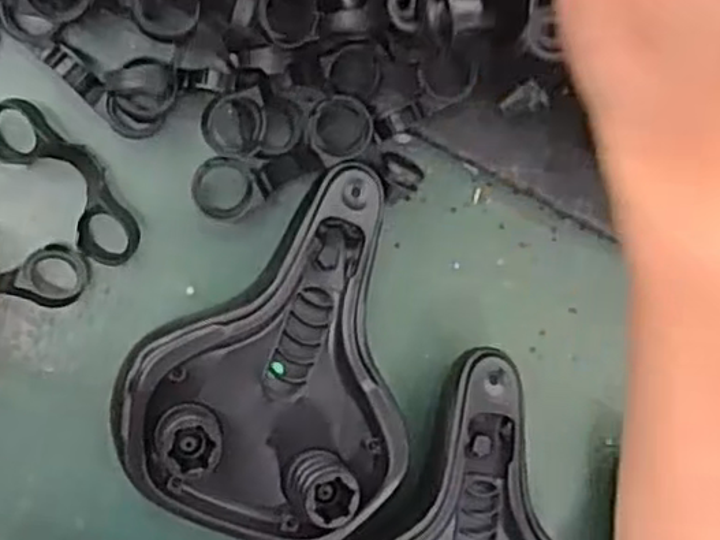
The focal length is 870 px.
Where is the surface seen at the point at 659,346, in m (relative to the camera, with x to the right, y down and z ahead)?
(0.101, 0.026, 0.311)

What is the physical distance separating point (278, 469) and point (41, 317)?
188mm

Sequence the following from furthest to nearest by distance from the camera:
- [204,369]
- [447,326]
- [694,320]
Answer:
1. [447,326]
2. [204,369]
3. [694,320]

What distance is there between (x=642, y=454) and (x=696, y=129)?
0.121 m

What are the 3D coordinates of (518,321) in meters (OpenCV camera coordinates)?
(0.115, 0.038, 0.661)

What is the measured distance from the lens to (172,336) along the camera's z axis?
0.528 m

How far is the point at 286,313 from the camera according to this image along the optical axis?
0.554 metres

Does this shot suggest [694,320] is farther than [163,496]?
No

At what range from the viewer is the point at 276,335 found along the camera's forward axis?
0.556 metres

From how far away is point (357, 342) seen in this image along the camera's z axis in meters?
0.570

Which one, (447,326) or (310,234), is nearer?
(310,234)

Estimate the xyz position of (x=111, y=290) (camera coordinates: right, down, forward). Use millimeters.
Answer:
(-171, 14, 584)

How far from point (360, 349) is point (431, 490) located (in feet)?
0.378

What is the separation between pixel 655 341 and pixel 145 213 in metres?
0.372

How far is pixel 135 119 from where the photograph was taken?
0.561m

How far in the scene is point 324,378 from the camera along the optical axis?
567 mm

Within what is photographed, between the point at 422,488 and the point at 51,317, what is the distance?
282 mm

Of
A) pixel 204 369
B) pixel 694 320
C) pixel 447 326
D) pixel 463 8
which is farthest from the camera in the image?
pixel 447 326

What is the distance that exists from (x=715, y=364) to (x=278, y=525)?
35.0 centimetres

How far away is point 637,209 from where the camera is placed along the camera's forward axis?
0.299 m

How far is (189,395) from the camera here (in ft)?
1.784

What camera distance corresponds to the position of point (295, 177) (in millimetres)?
601
